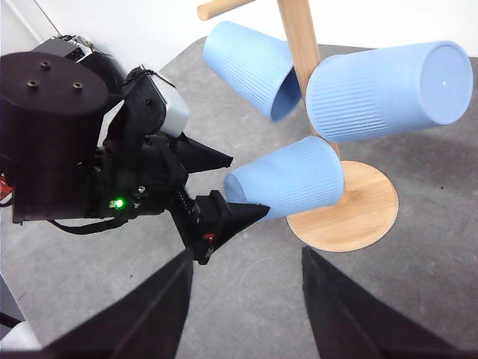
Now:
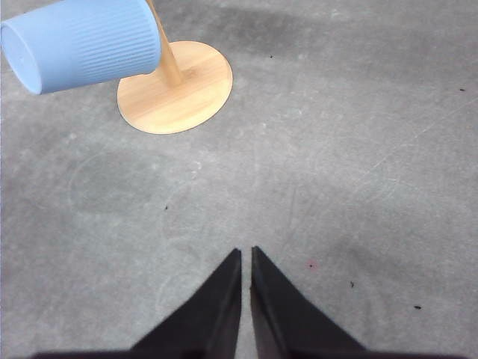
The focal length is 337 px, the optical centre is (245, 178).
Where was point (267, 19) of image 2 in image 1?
[437, 146]
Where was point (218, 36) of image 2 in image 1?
[384, 158]
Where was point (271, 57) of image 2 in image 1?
[442, 188]
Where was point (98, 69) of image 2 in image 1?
[294, 210]
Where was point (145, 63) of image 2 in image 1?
[329, 204]
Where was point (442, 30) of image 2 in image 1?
out of view
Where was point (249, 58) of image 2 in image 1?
[416, 186]
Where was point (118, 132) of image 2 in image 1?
[284, 240]
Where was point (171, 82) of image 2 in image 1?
[338, 203]
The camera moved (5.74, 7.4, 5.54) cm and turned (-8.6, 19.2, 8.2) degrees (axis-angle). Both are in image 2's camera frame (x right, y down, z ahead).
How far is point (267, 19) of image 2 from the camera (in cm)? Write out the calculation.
Match in image 1: (437, 146)
Lens distortion: small
Corrected for the turn = (437, 146) rotated by (8.6, -19.2, -8.2) degrees = (302, 83)
Shift in y = 83 - 19 = 64 px
Pixels from centre = 83 - 178 = -95 px
Depth = (focal length * move down - pixels from centre * move ahead) / shift = (337 * 7.4 - (-95) * 5.54) / 64 = (2493.8 - (-526.3)) / 64 = 3020.1 / 64 = 47.2 cm
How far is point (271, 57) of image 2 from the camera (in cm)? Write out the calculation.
Match in image 1: (442, 188)
Lens distortion: small
Corrected for the turn = (442, 188) rotated by (8.6, -19.2, -8.2) degrees = (309, 121)
Shift in y = 121 - 57 = 64 px
Pixels from centre = 121 - 178 = -57 px
Depth = (focal length * move down - pixels from centre * move ahead) / shift = (337 * 7.4 - (-57) * 5.54) / 64 = (2493.8 - (-315.78)) / 64 = 2809.58 / 64 = 43.9 cm
